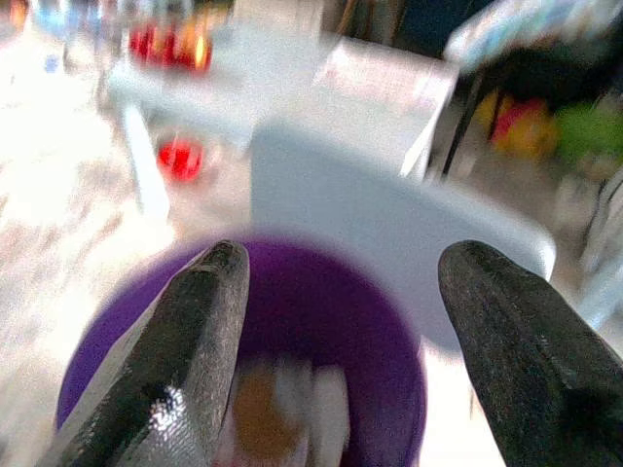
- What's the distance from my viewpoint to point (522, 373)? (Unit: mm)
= 65
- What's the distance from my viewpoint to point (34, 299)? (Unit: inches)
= 40.7
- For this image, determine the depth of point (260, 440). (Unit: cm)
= 47.9
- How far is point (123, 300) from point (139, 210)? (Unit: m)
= 1.016
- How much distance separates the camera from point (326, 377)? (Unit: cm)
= 50.6
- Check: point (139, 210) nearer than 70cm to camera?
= nope
